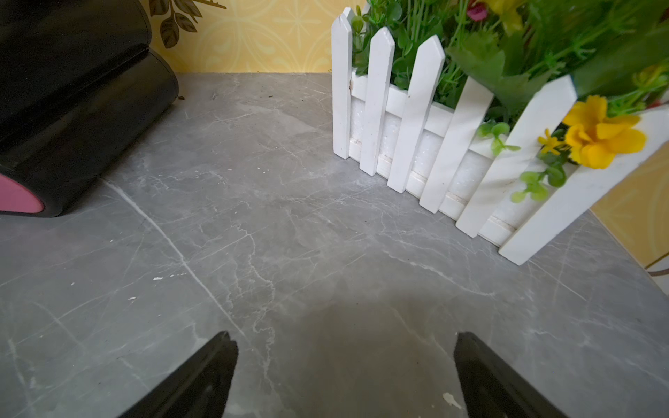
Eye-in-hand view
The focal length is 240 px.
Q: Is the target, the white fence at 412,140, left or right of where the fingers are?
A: right
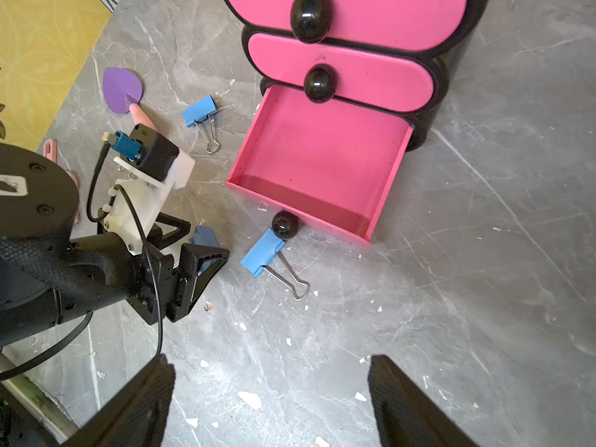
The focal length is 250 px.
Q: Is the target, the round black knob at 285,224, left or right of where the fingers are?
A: right
